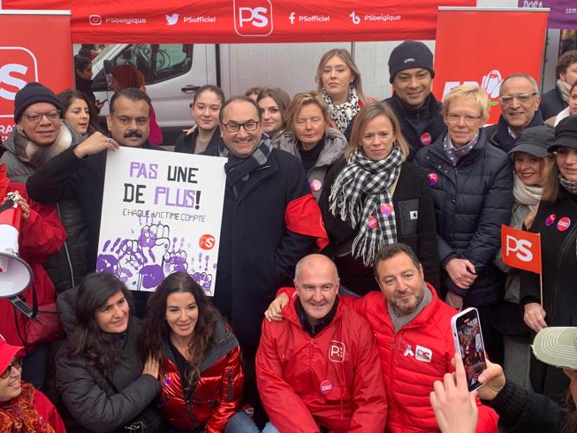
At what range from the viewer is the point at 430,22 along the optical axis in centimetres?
539

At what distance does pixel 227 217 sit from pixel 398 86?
1.76m

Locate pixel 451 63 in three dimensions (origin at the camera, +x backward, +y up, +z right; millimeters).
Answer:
(-5439, 1435, 1516)

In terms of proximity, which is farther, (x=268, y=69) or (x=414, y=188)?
(x=268, y=69)

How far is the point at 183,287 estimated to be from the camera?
3.15 metres

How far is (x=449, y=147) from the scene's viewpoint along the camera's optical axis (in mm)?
3535

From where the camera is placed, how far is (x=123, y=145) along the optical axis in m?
3.61

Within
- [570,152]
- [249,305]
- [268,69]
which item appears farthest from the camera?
[268,69]

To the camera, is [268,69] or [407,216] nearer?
[407,216]

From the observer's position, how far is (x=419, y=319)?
3050mm

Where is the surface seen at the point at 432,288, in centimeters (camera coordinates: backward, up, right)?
(-318, -38, 77)

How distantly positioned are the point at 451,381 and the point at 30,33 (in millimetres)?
4274

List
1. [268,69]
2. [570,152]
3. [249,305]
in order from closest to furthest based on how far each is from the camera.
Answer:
[570,152] → [249,305] → [268,69]

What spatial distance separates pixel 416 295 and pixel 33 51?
3.61 meters

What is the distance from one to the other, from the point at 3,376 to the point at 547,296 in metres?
2.63

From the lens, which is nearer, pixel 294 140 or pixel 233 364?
pixel 233 364

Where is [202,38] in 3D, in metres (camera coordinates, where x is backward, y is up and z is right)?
(-5.10, 1.58, -0.76)

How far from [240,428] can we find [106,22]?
3500mm

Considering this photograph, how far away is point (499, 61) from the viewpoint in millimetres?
5493

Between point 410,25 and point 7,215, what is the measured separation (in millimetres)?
4049

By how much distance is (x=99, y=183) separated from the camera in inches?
136

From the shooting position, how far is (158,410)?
3242 millimetres

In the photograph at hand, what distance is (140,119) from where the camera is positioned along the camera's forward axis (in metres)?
3.63
